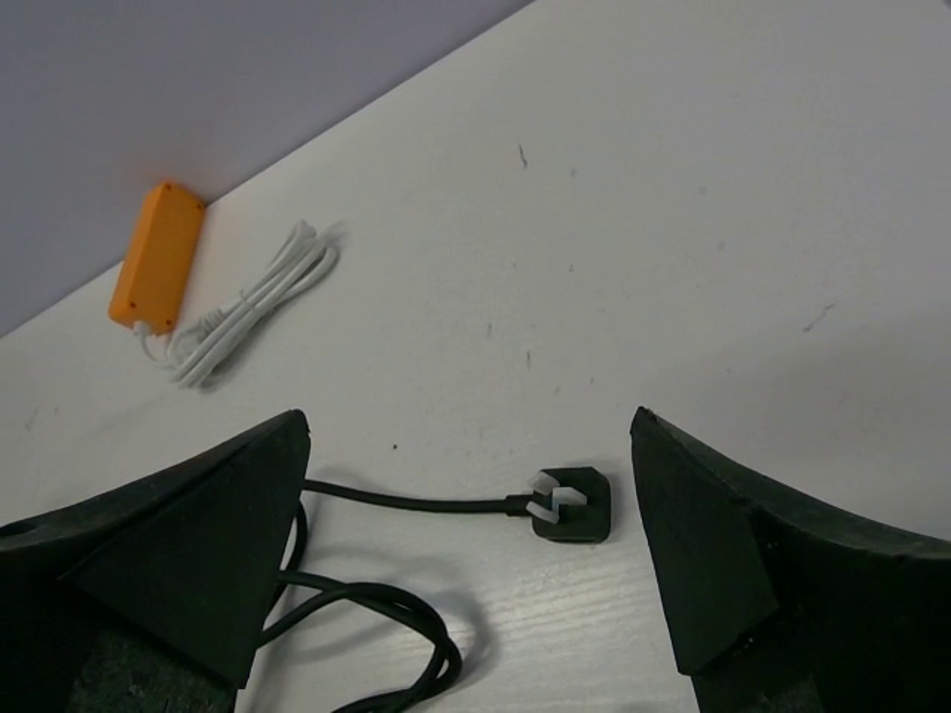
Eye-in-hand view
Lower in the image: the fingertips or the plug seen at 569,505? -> The plug seen at 569,505
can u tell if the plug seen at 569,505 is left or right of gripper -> Right
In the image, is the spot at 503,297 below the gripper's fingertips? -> No
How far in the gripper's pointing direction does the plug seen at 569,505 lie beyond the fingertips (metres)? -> 0.04 metres
